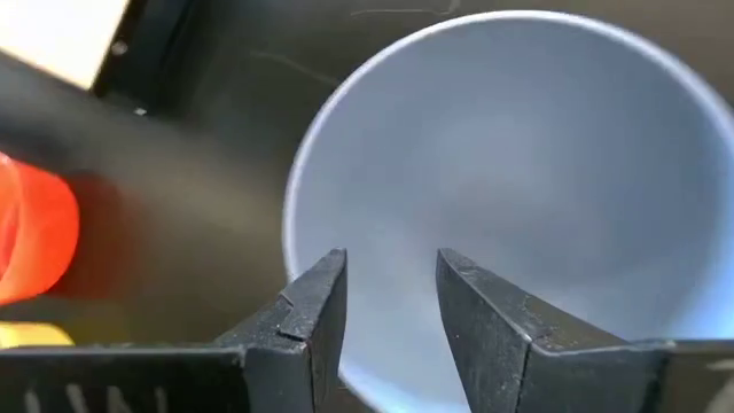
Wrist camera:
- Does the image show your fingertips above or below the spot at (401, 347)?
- Above.
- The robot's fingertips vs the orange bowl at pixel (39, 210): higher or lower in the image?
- Lower.
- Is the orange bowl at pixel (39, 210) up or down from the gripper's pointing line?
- Down.
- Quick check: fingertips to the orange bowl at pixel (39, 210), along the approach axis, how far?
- Approximately 0.147 m.
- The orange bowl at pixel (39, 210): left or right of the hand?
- Left!
